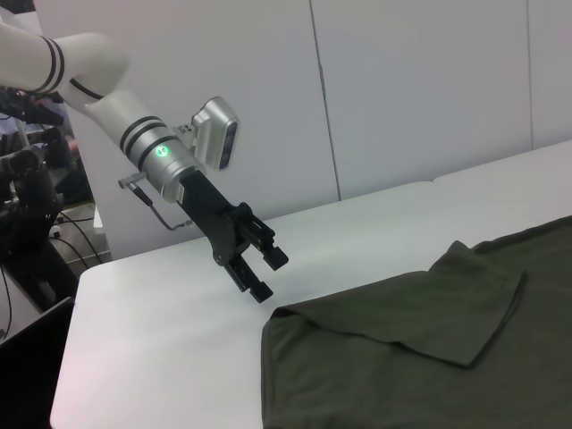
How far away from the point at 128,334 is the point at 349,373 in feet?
0.92

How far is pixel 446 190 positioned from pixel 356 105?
20.7 cm

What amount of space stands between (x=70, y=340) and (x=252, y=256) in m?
0.26

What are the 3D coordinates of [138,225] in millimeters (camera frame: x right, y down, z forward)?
(-254, 16, 902)

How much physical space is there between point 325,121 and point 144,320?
45.5 cm

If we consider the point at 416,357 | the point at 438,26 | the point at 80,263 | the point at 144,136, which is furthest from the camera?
the point at 80,263

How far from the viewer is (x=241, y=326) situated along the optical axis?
0.59 metres

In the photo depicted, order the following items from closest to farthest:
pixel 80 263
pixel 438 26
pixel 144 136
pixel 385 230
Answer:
pixel 144 136, pixel 385 230, pixel 438 26, pixel 80 263

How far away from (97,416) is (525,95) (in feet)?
2.88

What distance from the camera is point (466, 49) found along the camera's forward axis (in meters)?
0.93

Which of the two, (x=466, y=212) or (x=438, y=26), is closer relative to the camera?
(x=466, y=212)

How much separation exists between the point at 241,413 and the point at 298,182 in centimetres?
53.8

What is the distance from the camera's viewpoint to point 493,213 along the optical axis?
2.489 feet

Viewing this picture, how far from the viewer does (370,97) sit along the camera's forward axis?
0.92 m

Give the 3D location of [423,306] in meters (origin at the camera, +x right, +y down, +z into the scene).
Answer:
(0.133, 0.090, 0.545)

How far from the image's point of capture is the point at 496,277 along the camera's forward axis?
570 millimetres

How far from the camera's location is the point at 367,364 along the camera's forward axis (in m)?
0.47

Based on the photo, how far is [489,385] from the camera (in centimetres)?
42.1

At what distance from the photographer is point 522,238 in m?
0.66

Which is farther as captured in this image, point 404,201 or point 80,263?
point 80,263

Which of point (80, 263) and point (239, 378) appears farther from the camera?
point (80, 263)

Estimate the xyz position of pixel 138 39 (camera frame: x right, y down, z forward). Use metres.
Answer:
(-0.224, -0.260, 0.805)

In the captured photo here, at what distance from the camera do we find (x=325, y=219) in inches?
34.09
